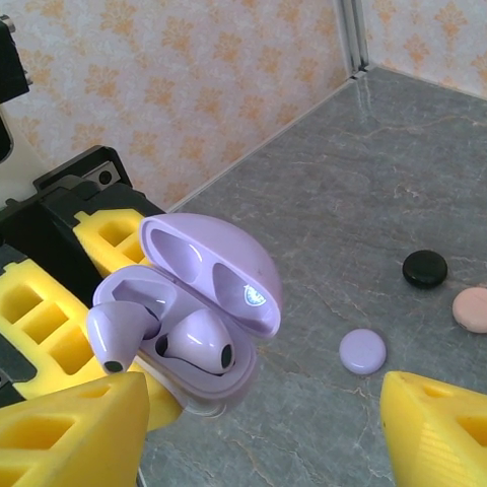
- Wrist-cam up/down from the gripper's centerline toward the higher earbud: up
- end effector tip to the lilac disc at column 361, row 350 distance: 35.3 centimetres
- forward end effector travel left to the black disc at column 425, row 269: 32.6 centimetres
- the pink disc at column 480, row 309 separation from fingertips: 38.5 centimetres
